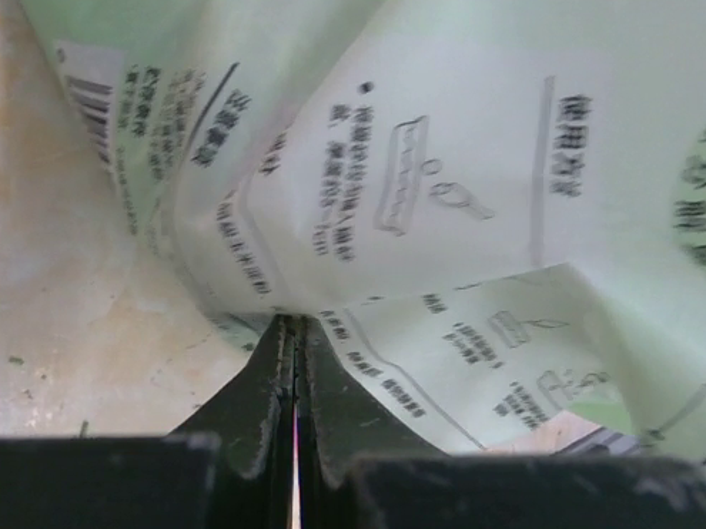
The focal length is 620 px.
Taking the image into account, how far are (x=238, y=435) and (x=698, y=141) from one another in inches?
4.40

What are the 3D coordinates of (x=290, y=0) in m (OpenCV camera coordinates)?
(-0.015, -0.063, 0.144)

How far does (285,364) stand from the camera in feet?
0.365

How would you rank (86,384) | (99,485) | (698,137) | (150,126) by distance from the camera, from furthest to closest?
(86,384) > (150,126) > (698,137) > (99,485)

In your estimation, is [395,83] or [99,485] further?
[395,83]

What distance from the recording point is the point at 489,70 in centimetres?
13.5

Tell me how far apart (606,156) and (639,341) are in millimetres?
44

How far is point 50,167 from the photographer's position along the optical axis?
0.193 meters

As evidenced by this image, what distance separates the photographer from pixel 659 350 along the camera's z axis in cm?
14.7

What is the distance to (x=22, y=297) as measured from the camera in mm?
191

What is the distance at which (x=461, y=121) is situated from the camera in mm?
137

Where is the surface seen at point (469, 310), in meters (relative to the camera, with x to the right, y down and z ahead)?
(0.027, 0.011, 0.151)

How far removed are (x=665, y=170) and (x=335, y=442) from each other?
0.099m

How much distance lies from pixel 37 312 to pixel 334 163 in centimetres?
12.4

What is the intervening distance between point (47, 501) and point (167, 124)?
132 millimetres

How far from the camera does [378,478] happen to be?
0.113 feet

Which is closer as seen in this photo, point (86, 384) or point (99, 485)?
point (99, 485)

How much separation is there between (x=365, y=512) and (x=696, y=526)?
0.017 metres

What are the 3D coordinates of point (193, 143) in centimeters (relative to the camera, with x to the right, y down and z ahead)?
(-3.9, -2.9, 14.5)

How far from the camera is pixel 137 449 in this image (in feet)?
0.107

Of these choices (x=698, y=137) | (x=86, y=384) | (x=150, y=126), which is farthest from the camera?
(x=86, y=384)

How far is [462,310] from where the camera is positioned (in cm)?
15.1
